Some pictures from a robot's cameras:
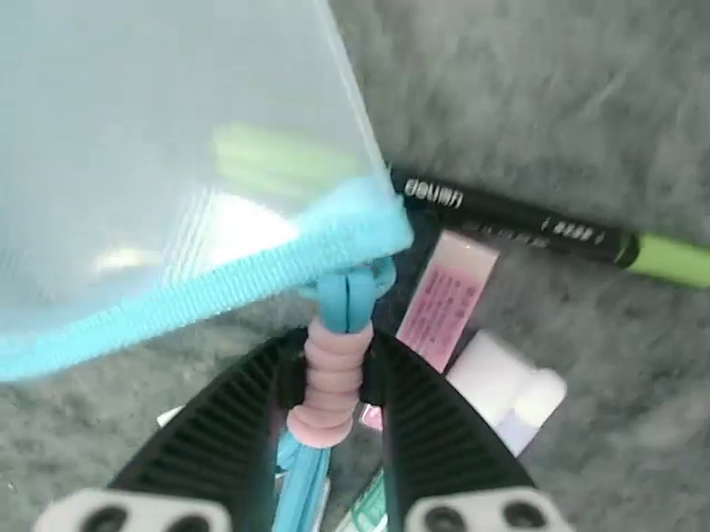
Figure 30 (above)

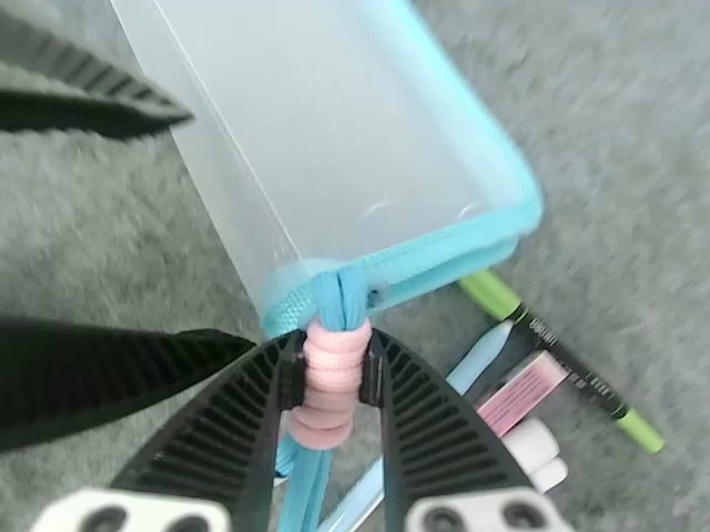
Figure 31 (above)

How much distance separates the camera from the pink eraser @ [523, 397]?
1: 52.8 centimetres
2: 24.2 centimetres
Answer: 2
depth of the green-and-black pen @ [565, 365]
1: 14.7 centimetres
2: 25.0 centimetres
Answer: 2
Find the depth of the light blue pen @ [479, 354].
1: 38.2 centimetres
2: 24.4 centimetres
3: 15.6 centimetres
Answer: 2
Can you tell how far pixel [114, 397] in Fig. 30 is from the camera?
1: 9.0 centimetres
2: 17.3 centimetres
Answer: 2
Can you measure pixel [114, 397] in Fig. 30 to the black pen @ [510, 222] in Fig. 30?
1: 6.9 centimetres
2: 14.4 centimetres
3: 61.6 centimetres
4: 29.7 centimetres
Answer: 2
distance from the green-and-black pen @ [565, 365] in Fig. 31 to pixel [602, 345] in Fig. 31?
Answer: 2.3 centimetres
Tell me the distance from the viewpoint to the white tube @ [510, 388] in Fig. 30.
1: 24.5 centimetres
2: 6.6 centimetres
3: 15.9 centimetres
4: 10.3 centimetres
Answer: 3
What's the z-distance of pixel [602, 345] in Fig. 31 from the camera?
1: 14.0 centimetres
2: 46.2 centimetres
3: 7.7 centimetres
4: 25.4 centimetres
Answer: 4
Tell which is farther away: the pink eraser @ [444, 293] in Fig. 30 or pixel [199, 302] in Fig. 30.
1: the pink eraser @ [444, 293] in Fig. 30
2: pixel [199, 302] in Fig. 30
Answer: 1
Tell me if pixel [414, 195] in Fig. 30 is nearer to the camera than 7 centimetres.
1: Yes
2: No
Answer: 2
